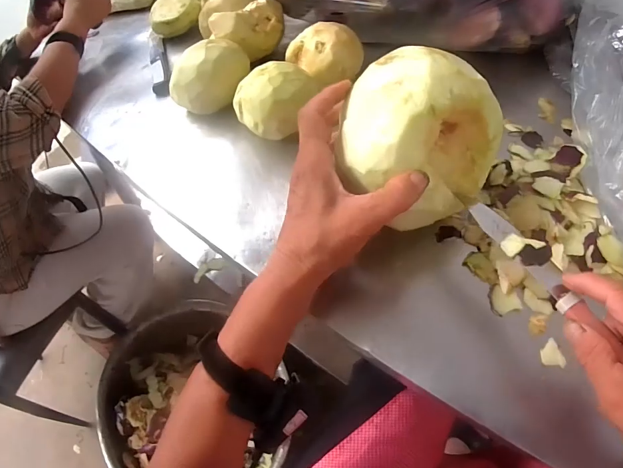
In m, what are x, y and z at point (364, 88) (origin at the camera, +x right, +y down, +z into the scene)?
(0.035, -0.108, 0.290)

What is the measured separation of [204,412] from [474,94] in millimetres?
292

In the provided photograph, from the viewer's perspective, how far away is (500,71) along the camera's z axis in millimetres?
558

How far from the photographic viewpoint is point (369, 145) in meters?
0.27

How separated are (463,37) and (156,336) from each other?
3.125ft

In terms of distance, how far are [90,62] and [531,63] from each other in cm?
77.2

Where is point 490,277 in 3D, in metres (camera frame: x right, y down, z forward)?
(0.143, 0.033, 0.306)

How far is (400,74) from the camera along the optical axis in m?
0.27

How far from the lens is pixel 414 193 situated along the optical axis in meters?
0.26

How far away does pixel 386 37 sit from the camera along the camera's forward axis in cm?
50.3

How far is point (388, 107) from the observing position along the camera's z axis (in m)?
0.27

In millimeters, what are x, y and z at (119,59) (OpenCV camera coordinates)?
(-355, -314, 627)

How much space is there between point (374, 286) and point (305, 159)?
0.15 metres

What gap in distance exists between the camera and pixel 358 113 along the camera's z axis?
0.28 metres

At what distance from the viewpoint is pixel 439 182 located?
294 mm

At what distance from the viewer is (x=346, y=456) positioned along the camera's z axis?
0.37m

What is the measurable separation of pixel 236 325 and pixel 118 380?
0.96m
